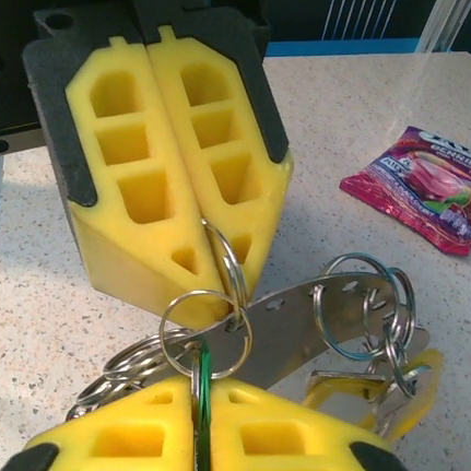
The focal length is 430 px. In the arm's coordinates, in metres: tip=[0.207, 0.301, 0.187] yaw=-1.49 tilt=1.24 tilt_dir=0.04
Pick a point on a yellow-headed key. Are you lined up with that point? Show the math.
Yellow-headed key: at (390, 392)
Spot straight below the gripper: below the image
Error right in the image: about 0.047 m
Error up in the image: about 0.005 m
Image right, in the arm's axes = (cos(yaw), sin(yaw)) = (cos(-1.49), sin(-1.49)) = (0.081, -0.997)
Image up, in the arm's axes = (-sin(yaw), cos(yaw)) = (0.997, 0.081)
Move = error right * image right + error up * image up = 0.047 * (0.081, -0.997) + 0.005 * (0.997, 0.081) = (0.009, -0.046) m
Target = tip + move = (0.207, 0.301) + (0.009, -0.046) = (0.216, 0.255) m
Length of the move = sqrt(0.009^2 + (-0.046)^2) = 0.047 m
Lined up (within 0.02 m)? 0.047 >= 0.02, so no
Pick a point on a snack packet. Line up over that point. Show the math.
Snack packet: at (436, 186)
Spot straight below the gripper: below the image
Error right in the image: about 0.239 m
Error up in the image: about 0.274 m
Image right, in the arm's axes = (cos(yaw), sin(yaw)) = (cos(-1.49), sin(-1.49)) = (0.081, -0.997)
Image up, in the arm's axes = (-sin(yaw), cos(yaw)) = (0.997, 0.081)
Move = error right * image right + error up * image up = 0.239 * (0.081, -0.997) + 0.274 * (0.997, 0.081) = (0.293, -0.216) m
Target = tip + move = (0.207, 0.301) + (0.293, -0.216) = (0.500, 0.085) m
Length of the move = sqrt(0.293^2 + (-0.216)^2) = 0.364 m
Lined up before the move (within 0.02 m)? 0.364 >= 0.02, so no
